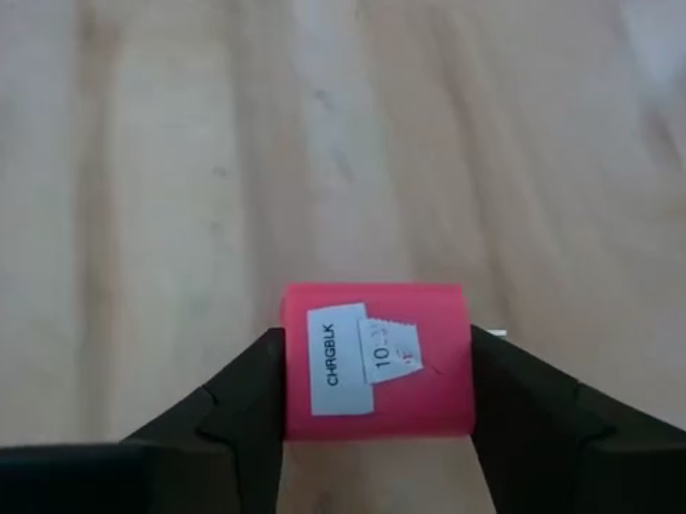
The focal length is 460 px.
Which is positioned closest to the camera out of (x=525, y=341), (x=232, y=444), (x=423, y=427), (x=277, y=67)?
(x=232, y=444)

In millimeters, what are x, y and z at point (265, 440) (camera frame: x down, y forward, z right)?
(31, 76, -13)

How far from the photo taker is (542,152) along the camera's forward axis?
148 mm

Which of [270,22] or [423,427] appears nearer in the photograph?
[423,427]

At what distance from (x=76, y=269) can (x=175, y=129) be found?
0.169 ft

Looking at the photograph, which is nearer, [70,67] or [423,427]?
[423,427]

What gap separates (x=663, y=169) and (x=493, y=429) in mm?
113

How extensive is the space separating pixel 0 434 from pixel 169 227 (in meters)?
0.069

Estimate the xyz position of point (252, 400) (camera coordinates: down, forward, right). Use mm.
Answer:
(22, 70, -14)

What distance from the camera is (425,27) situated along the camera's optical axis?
0.159 metres

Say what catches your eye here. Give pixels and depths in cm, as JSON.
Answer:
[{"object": "red charger block", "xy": [373, 360], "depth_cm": 9.1}]

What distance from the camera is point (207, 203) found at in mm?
136

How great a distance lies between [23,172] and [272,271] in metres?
0.082

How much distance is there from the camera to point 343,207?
0.455ft

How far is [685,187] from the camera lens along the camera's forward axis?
5.78 inches

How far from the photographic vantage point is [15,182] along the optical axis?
135 mm

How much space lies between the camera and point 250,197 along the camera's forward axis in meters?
0.138

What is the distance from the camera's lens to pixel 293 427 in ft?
0.286
